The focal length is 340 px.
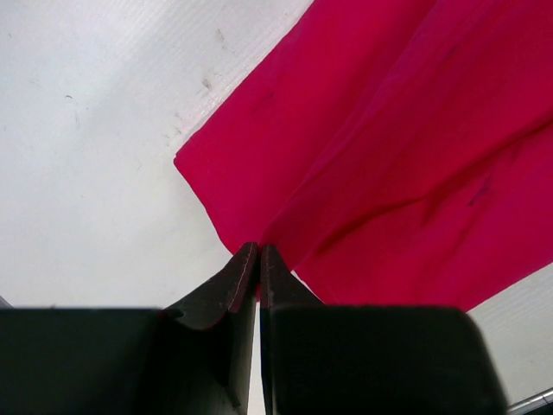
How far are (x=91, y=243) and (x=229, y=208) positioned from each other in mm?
124

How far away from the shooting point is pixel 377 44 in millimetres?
194

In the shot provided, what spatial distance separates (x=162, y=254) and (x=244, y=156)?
104mm

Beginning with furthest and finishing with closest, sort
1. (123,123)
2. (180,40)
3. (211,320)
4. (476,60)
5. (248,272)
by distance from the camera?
(123,123), (180,40), (476,60), (248,272), (211,320)

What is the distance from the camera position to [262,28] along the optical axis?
0.667 feet

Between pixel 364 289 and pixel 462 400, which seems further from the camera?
pixel 364 289

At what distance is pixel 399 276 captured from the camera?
0.761ft

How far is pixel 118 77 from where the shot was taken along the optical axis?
0.227m

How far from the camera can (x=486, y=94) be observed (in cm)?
19.7

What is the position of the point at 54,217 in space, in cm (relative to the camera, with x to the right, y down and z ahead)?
(-17.6, 0.4, 27.0)

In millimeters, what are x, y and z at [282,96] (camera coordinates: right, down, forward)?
(6, -73, 212)

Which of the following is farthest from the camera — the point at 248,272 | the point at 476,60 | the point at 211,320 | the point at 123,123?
the point at 123,123

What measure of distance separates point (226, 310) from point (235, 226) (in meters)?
0.167

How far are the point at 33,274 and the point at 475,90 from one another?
1.201ft

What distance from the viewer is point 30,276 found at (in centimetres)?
29.4

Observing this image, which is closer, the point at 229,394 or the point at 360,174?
the point at 229,394

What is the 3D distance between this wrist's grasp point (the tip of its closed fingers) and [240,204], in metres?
0.094

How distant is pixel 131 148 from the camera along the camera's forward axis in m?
0.241

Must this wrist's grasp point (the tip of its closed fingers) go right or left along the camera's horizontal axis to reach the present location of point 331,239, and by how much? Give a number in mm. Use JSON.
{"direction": "right", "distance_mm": 46}

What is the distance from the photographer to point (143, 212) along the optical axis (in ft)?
0.838

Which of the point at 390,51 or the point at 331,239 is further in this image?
the point at 331,239

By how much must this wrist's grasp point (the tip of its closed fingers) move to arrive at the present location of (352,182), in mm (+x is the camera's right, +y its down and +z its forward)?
(58, -37, 75)

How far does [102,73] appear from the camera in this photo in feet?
0.748

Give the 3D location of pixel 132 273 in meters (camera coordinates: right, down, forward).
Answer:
(-0.114, 0.050, 0.275)

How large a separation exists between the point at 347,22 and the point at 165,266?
212mm

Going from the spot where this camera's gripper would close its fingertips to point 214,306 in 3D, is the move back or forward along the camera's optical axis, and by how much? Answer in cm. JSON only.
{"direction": "back", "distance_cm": 6.8}

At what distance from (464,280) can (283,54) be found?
0.188 meters
